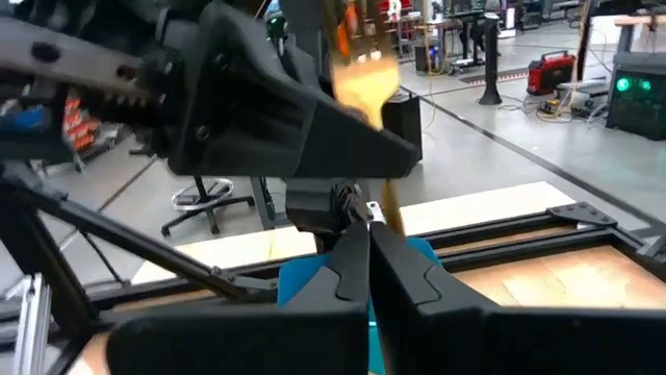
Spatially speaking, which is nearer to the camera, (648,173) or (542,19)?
(648,173)

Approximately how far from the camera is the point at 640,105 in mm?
2648

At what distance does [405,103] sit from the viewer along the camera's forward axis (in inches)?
109.60

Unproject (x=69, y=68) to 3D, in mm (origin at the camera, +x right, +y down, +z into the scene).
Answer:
(-73, -34, 93)

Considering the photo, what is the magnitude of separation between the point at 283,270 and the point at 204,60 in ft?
1.15

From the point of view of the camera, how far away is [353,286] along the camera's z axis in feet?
0.21

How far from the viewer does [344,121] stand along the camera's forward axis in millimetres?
116

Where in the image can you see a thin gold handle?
[392, 209]

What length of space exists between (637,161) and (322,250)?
2.87 metres

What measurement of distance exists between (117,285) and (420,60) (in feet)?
18.09

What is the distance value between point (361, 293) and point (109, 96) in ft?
0.33

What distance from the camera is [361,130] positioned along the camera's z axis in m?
0.12

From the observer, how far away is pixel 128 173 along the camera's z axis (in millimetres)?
3500

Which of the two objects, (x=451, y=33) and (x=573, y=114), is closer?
(x=573, y=114)

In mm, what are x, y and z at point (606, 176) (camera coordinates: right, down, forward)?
(1831, -79, 2229)

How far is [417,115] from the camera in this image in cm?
286.3

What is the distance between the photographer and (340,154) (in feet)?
0.39

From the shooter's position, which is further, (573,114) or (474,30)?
(474,30)
